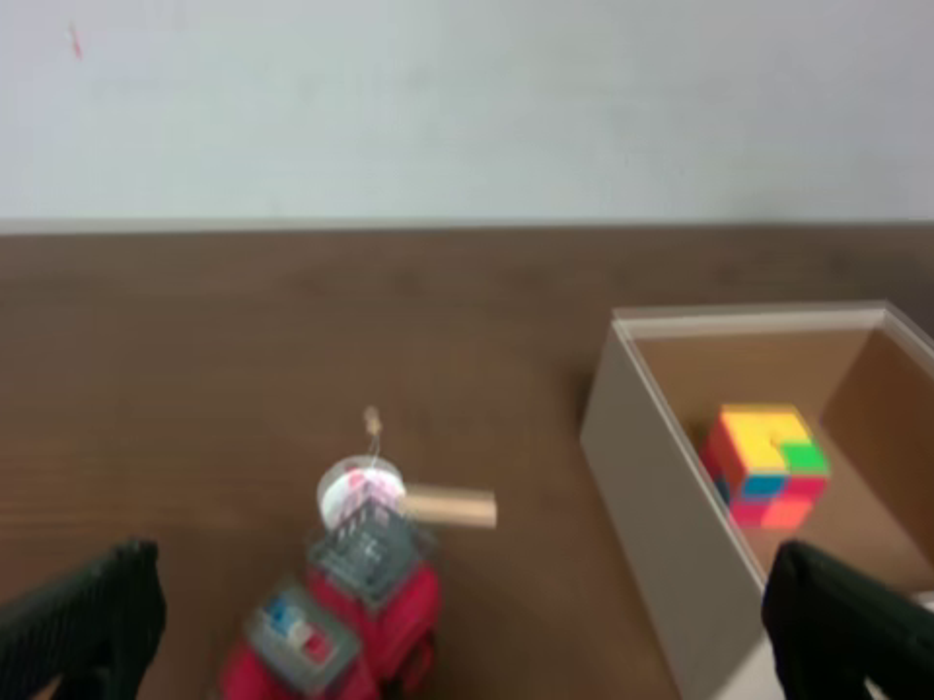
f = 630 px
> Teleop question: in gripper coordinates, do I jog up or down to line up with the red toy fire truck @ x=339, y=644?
Down
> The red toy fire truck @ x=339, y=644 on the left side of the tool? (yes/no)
Yes
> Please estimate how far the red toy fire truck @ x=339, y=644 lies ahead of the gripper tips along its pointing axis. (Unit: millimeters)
~97mm
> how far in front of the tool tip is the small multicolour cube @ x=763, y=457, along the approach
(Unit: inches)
~8.7in
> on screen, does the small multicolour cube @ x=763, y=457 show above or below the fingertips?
Above
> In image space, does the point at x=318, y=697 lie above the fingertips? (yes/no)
No
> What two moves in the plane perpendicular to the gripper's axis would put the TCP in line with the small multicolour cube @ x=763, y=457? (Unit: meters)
0.173m right; 0.137m down
